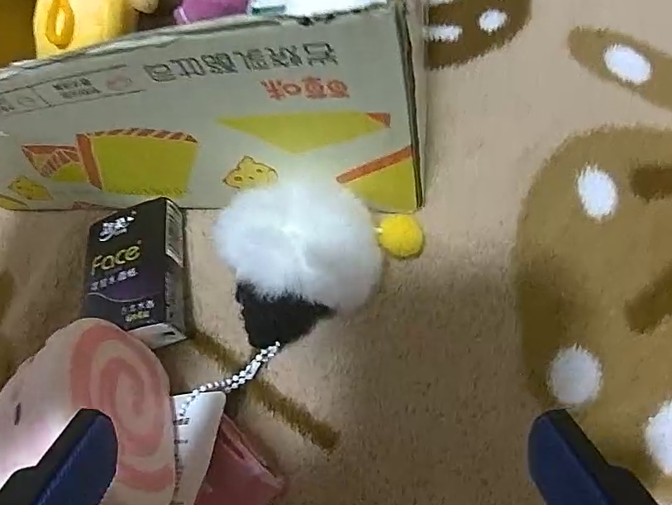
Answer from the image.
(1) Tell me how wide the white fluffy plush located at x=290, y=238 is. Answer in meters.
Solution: 0.057
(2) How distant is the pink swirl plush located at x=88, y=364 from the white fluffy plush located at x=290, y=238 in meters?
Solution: 0.077
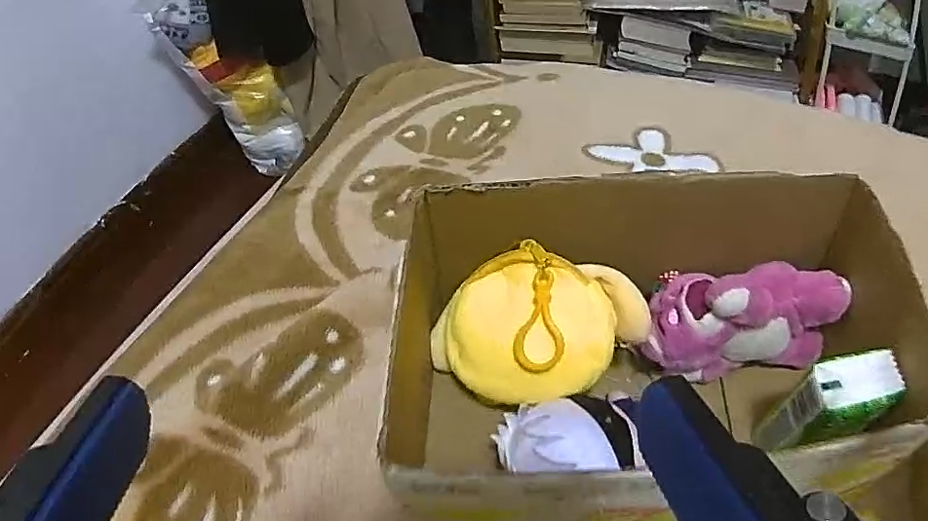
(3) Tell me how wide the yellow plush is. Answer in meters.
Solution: 0.089
